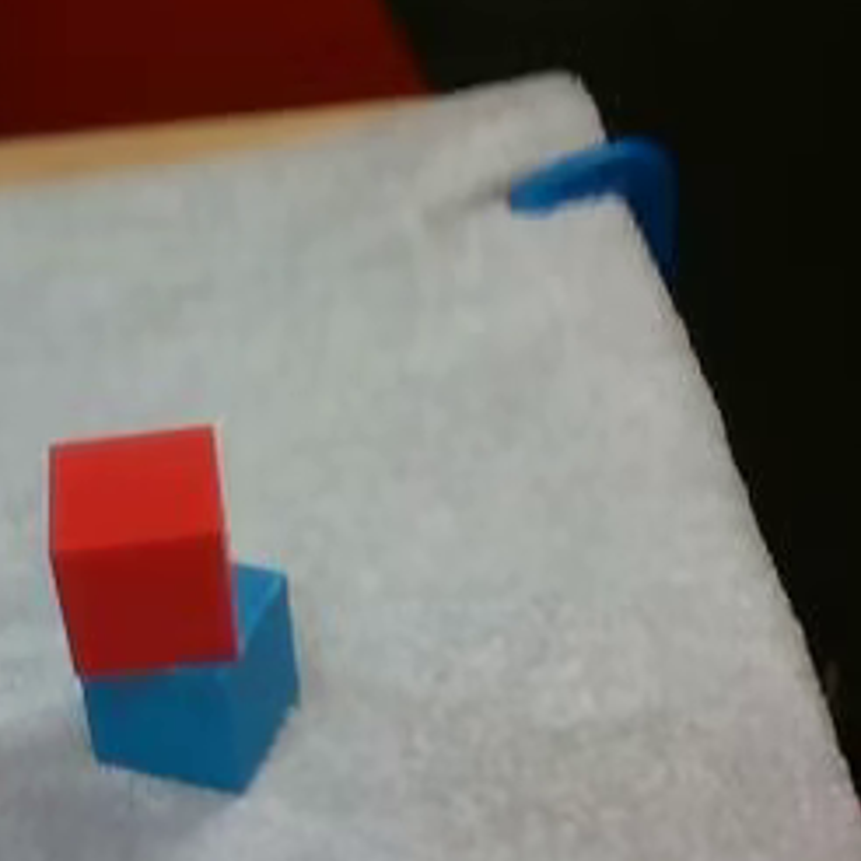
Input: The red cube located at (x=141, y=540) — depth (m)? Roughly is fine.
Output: 0.47 m.
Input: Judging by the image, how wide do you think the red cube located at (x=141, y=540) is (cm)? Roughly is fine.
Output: 4 cm.
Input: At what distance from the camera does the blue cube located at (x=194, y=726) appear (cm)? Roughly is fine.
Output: 50 cm.
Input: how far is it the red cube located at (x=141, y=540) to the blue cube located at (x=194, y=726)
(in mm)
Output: 55 mm.
